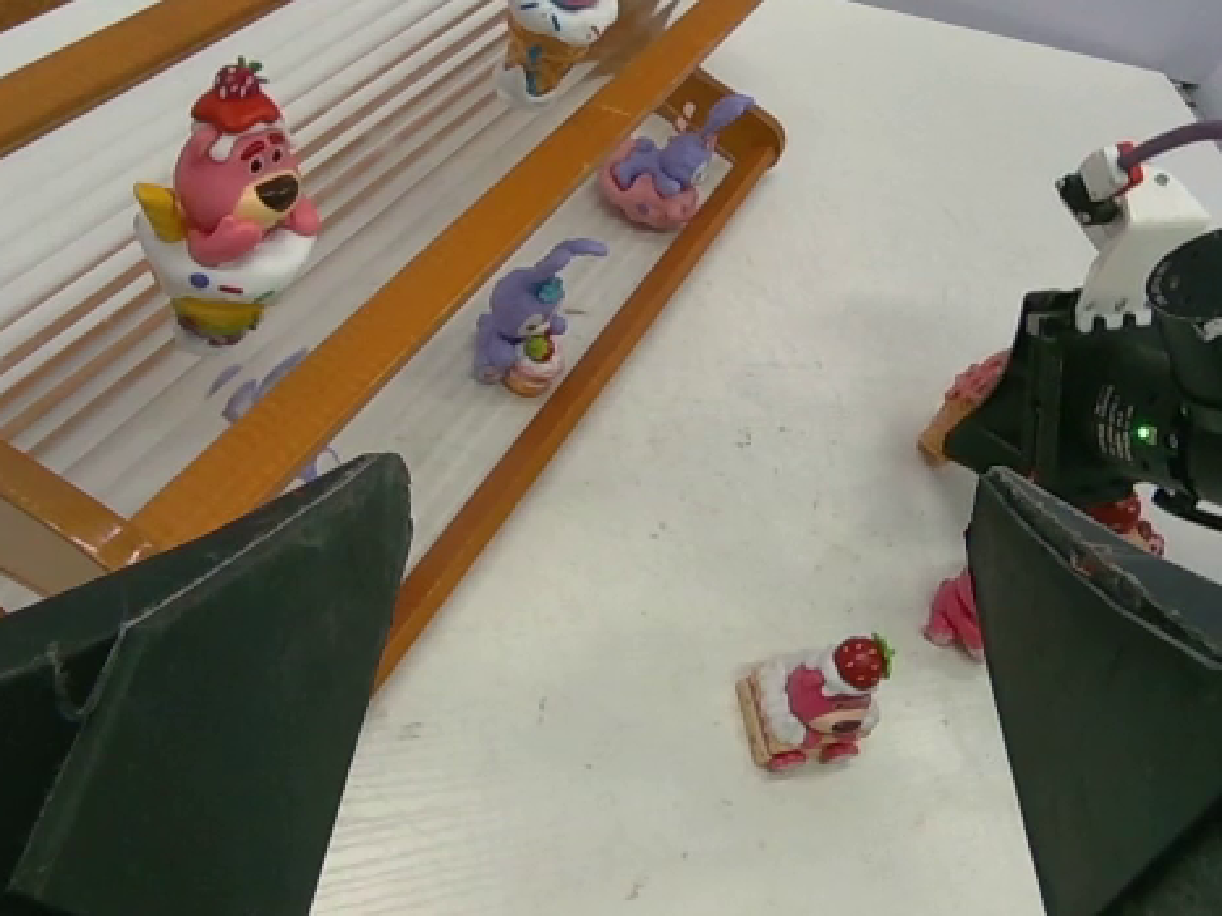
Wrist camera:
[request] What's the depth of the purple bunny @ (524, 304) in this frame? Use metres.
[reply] About 0.466 m
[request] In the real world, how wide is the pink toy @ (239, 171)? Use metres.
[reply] About 0.028 m
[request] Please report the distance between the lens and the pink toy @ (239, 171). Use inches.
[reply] About 9.3 in
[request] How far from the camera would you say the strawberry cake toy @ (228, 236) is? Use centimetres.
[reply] About 24.0 cm
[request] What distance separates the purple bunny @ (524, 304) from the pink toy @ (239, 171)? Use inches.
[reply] About 9.1 in
